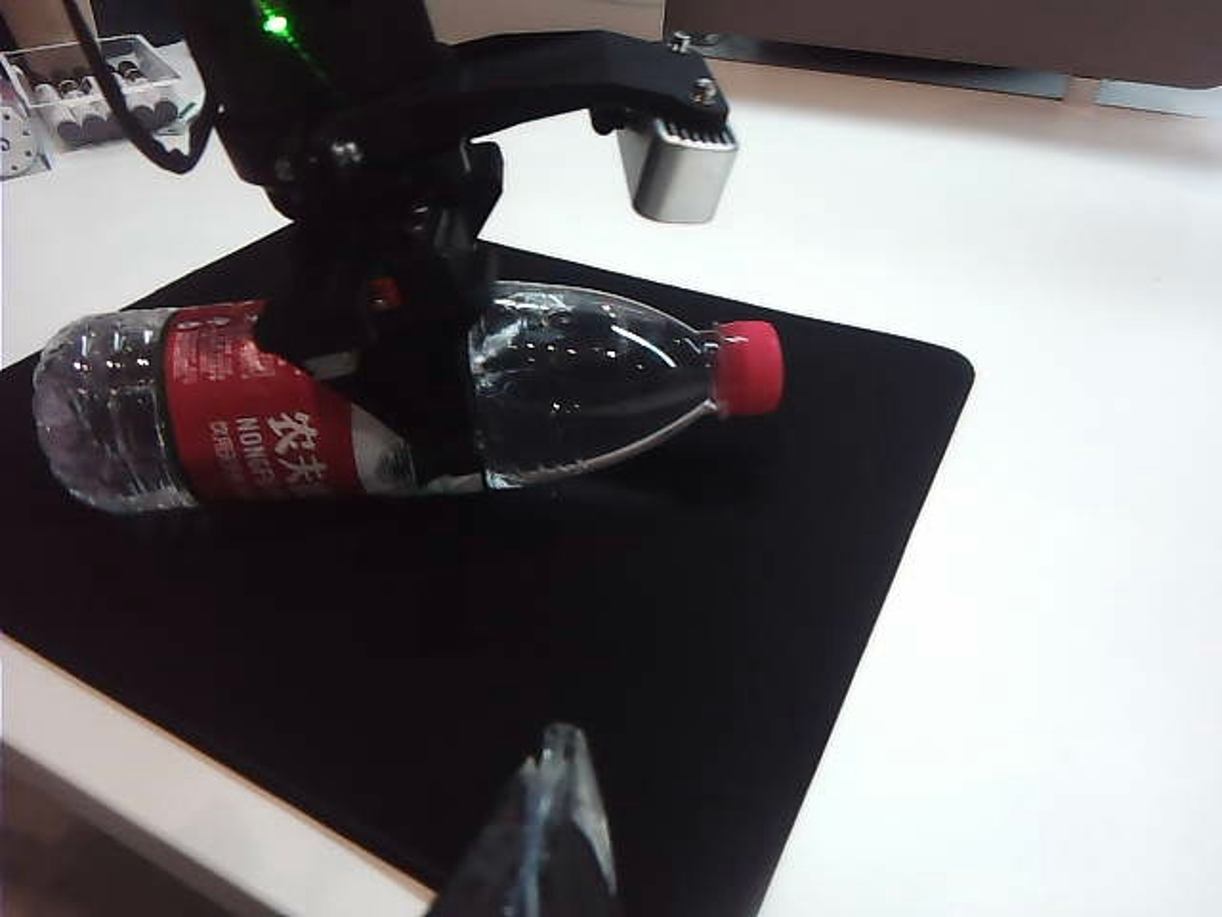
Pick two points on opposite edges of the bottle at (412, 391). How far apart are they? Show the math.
Real size: about 22.6 cm
Opposite edges: (38, 420), (782, 364)
Size in the image = sqrt((782 - 38)^2 + (420 - 364)^2) = 746 px
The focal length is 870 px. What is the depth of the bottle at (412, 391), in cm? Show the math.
Distance from the camera = focal length * real size / size in the image = 870 * 22.6 / 746 = 26.4 cm
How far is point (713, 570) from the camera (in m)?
0.273
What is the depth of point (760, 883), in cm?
19.8
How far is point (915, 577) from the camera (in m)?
0.273
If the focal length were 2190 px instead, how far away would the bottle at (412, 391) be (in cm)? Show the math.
Distance from the camera = focal length * real size / size in the image = 2190 * 22.6 / 746 = 66.3 cm
